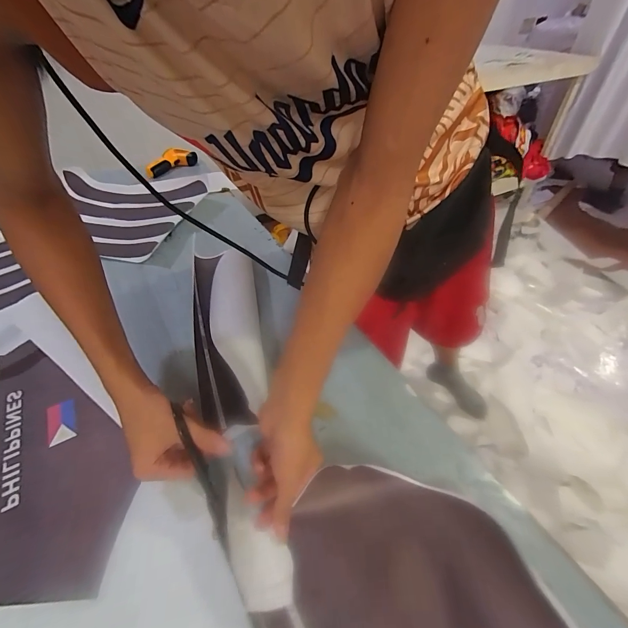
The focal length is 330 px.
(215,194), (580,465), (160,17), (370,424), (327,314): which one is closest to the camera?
(160,17)

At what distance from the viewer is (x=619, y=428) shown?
1.17m

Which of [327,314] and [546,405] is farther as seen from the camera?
[546,405]

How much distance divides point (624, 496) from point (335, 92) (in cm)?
134.2

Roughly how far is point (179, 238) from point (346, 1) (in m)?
0.66

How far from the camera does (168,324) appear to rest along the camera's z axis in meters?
0.56

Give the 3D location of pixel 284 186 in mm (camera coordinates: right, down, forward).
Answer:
(-36, -159, 417)

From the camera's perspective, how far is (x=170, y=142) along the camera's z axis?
102.3 centimetres

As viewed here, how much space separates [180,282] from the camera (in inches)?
25.29

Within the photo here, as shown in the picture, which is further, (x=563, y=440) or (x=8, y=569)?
(x=563, y=440)

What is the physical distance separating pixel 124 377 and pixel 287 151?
269 mm

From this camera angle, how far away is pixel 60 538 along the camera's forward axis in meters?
0.35

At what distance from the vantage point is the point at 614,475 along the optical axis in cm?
103.5

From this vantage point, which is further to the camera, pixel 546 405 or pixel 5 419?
pixel 546 405

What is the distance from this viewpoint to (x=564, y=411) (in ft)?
3.90

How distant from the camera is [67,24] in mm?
192

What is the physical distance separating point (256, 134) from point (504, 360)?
1.29m

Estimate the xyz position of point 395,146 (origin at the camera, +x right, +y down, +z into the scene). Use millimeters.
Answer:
(61, -125, 250)

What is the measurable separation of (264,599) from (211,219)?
73.1cm

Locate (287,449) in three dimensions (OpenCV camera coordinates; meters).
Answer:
(-0.027, 0.135, 0.333)

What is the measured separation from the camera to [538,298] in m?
1.68

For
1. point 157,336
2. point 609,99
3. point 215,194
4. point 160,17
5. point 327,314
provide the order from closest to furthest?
1. point 160,17
2. point 327,314
3. point 157,336
4. point 215,194
5. point 609,99

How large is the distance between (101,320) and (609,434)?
60.21 inches
